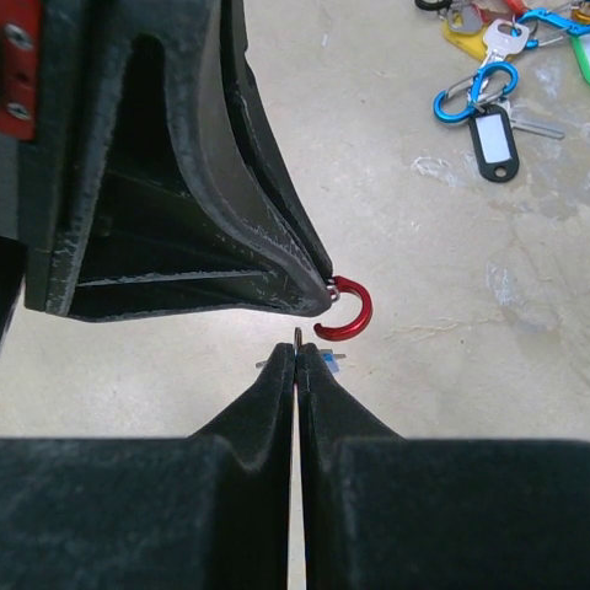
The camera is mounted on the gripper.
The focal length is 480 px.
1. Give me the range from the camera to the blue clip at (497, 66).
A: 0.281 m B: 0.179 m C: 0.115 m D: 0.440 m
A
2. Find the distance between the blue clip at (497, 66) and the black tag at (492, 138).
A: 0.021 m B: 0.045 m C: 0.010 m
B
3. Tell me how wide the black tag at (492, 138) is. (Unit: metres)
0.022 m
